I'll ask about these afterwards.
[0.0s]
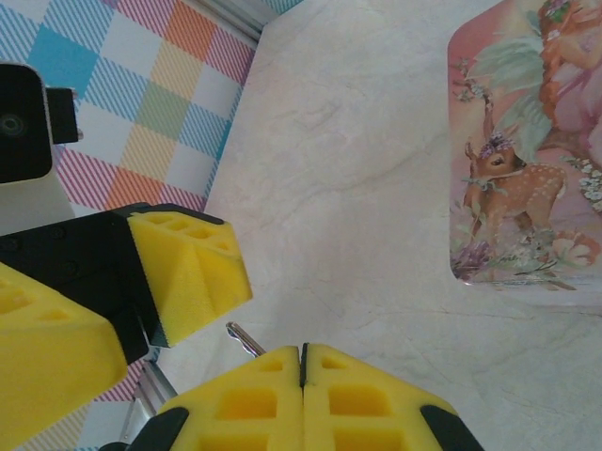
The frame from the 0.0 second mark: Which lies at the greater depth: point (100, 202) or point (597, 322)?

point (100, 202)

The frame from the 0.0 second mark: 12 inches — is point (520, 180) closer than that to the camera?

yes

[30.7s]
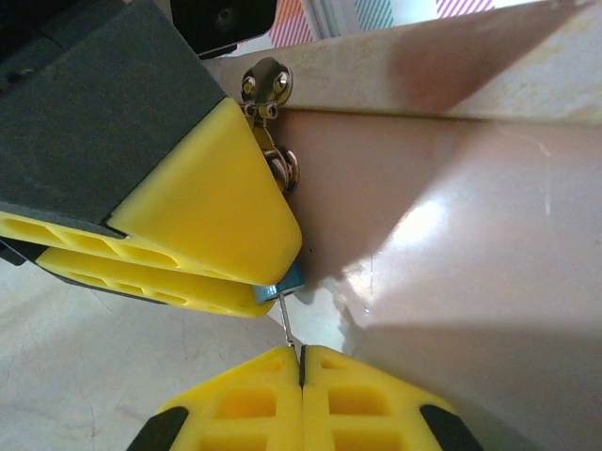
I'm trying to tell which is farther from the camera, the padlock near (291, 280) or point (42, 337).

point (42, 337)

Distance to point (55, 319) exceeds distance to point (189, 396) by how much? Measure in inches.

around 10.6 inches

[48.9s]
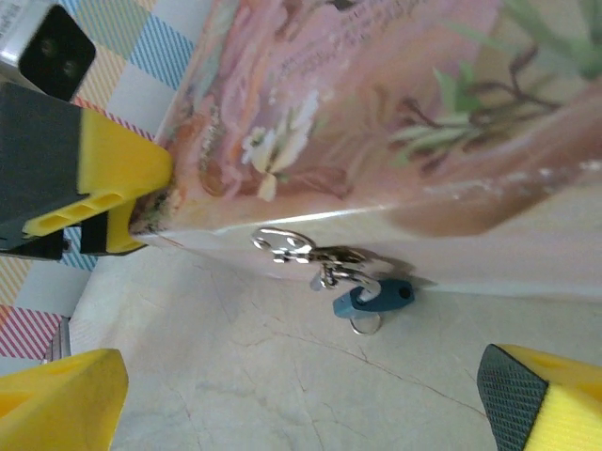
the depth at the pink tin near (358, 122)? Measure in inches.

around 3.2 inches

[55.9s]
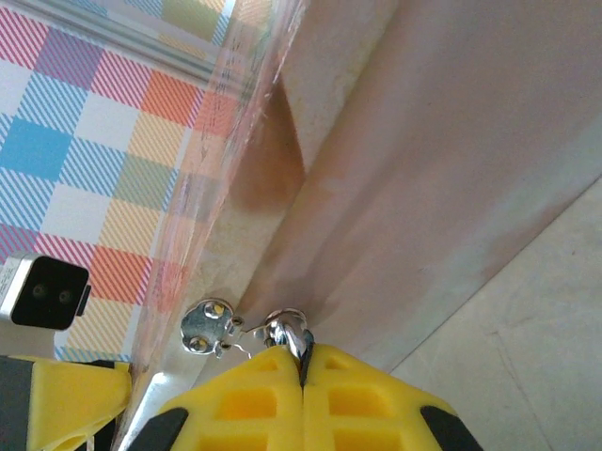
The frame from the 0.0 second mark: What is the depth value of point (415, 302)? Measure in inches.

around 12.3 inches

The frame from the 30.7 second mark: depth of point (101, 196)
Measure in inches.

around 2.6 inches

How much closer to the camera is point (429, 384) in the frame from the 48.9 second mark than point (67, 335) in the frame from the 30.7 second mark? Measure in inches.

6.9 inches

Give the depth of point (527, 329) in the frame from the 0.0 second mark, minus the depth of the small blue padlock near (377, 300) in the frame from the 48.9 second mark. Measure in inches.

4.4 inches

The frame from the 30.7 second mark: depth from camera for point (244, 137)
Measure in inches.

around 3.2 inches

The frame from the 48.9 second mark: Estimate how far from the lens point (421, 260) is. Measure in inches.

around 3.7 inches

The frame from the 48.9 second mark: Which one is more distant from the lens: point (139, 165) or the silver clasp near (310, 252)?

point (139, 165)

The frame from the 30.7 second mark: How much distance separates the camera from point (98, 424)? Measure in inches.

around 9.0 inches

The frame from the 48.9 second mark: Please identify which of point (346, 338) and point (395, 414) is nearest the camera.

point (395, 414)

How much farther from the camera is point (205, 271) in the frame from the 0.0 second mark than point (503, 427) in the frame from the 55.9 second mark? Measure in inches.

1.2 inches

